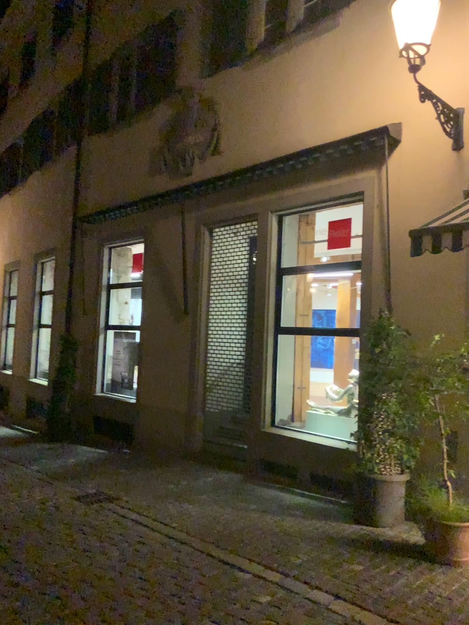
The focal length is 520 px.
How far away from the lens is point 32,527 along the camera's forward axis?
472 cm

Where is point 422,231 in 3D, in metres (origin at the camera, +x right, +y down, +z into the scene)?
(1.56, -0.61, 4.28)

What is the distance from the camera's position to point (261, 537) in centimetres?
472

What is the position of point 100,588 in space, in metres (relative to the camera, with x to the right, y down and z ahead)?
(-0.96, 2.04, 3.74)

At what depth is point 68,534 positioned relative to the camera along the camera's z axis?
182 inches

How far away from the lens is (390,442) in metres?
4.62

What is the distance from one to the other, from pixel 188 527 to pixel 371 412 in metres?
2.05

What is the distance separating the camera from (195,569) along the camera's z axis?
4.12 meters

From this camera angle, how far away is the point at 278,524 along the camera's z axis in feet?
16.3

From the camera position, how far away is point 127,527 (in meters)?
4.87

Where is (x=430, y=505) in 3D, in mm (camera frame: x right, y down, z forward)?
(1635, 1664, 4324)

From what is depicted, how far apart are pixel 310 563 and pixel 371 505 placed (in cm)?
88

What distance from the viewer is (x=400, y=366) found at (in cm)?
442

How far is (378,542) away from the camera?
4.49 meters
